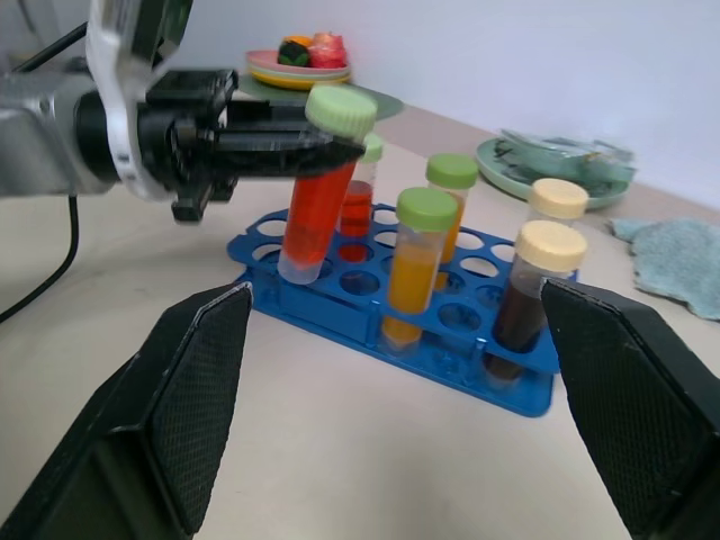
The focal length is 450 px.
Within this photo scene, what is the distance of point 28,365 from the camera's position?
10.61 inches

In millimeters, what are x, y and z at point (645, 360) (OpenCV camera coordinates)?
(44, 14, 66)

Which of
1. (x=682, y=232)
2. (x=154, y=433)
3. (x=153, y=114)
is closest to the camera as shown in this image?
(x=154, y=433)

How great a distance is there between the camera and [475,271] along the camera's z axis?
0.35 metres

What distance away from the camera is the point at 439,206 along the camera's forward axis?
0.24m

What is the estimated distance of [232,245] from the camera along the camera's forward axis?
32.4cm

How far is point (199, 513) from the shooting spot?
0.232 ft

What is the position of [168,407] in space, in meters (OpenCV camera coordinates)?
(-0.026, 0.020, 0.062)

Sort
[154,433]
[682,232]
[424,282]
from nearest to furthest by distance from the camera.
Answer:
[154,433] < [424,282] < [682,232]

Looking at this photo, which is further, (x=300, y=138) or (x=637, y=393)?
(x=300, y=138)

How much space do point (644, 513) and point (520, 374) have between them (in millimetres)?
215

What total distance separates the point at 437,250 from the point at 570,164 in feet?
1.15

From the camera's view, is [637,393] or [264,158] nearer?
[637,393]

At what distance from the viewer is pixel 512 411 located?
277 mm

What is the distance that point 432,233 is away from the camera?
23.9 centimetres

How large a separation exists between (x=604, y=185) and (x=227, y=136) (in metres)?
0.44

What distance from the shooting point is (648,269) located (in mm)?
418

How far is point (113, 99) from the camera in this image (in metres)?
0.19

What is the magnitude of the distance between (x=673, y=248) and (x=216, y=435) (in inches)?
18.51

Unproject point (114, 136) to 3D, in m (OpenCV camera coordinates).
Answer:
(-0.110, -0.060, 0.201)

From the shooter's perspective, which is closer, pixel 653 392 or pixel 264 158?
pixel 653 392

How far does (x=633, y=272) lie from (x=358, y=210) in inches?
11.20

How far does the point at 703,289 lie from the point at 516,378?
0.778 ft
